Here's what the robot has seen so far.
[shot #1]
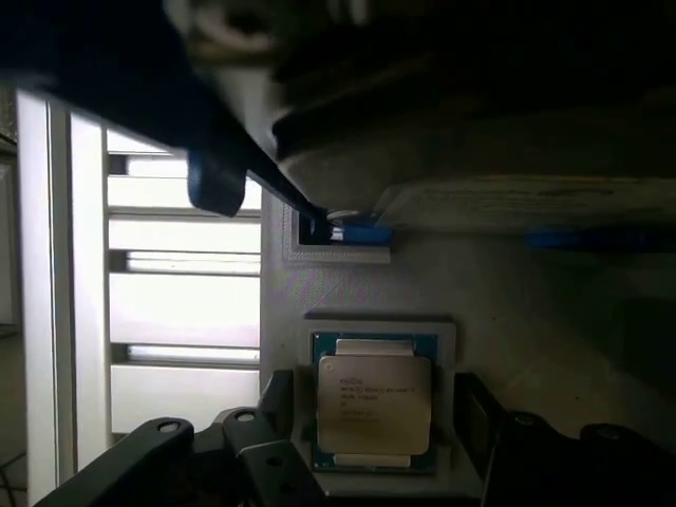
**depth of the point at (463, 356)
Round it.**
16 cm

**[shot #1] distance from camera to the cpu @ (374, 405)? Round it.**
15 cm

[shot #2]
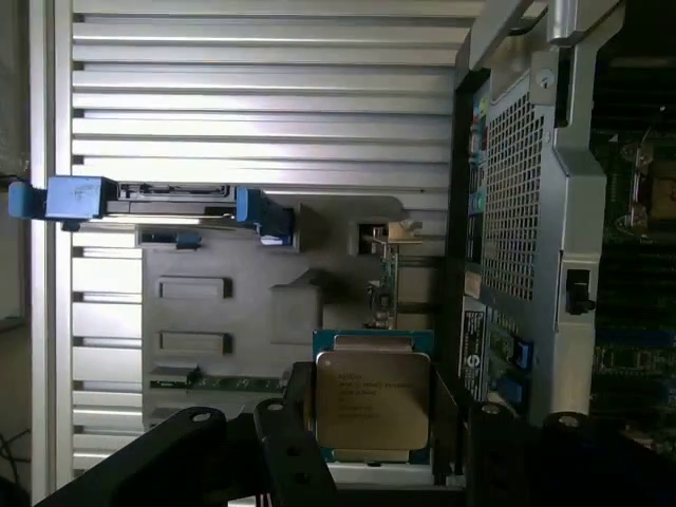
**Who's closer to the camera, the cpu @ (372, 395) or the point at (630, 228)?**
The cpu @ (372, 395)

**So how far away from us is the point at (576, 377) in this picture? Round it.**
18 cm

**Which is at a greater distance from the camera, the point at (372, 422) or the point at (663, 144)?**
The point at (663, 144)

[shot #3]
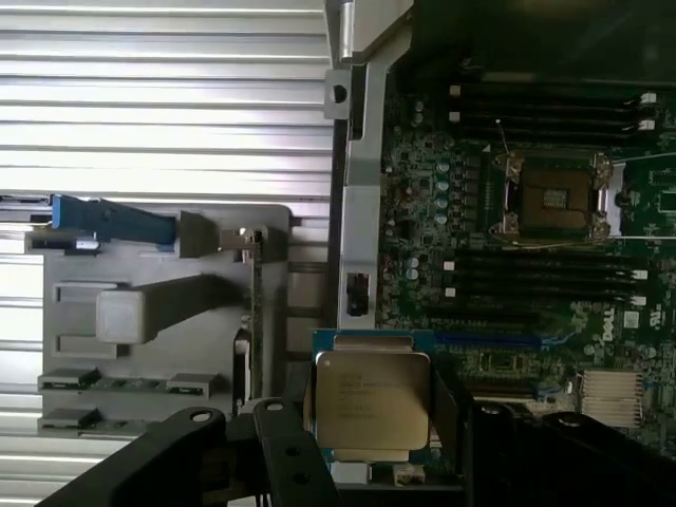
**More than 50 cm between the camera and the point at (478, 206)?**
No

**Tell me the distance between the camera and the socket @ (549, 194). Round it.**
33 cm

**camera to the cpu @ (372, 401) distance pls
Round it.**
14 cm

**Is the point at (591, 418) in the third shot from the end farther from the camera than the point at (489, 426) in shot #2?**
Yes

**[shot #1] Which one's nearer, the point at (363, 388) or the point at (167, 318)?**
The point at (363, 388)

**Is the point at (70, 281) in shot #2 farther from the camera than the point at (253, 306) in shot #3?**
Yes

